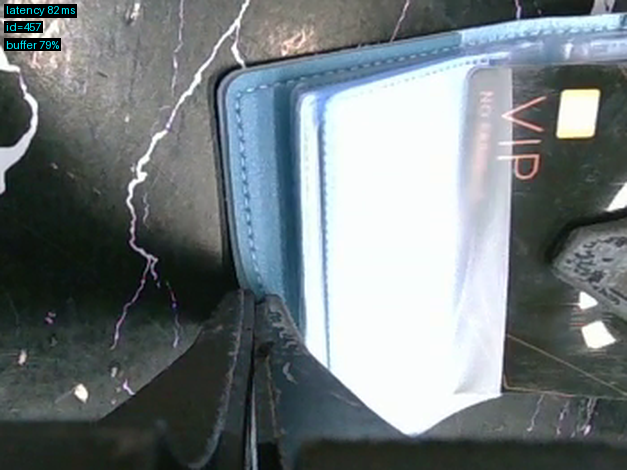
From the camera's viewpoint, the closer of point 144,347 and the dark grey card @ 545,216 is point 144,347.
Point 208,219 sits 0.14 m from the camera.
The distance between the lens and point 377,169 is 0.15 m.
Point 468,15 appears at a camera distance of 0.16 m.
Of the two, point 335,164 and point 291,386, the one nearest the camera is point 291,386.
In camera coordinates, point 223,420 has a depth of 0.08 m.
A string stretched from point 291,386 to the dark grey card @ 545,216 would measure 0.10 m.
